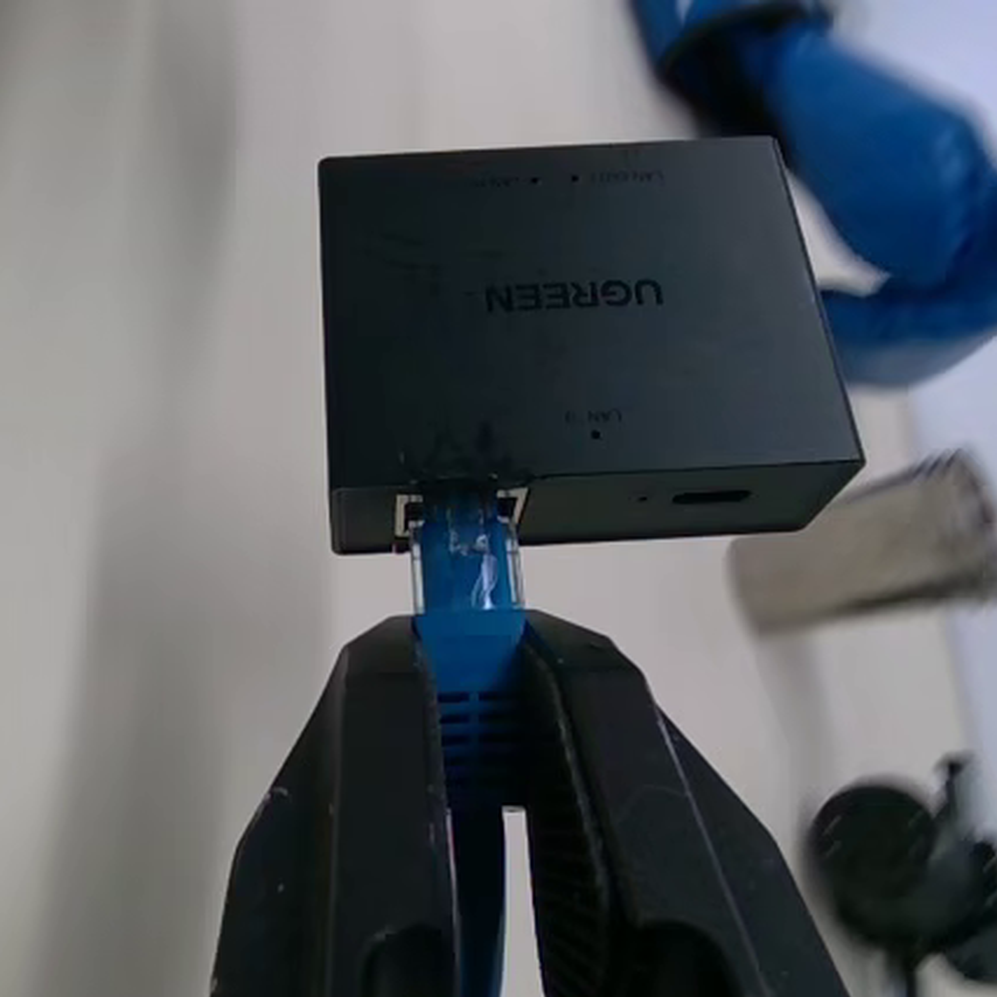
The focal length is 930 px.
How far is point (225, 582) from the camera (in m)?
0.179
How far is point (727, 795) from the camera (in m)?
0.069
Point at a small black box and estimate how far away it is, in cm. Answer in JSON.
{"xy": [580, 328], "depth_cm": 10.2}
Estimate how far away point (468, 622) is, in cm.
9.2
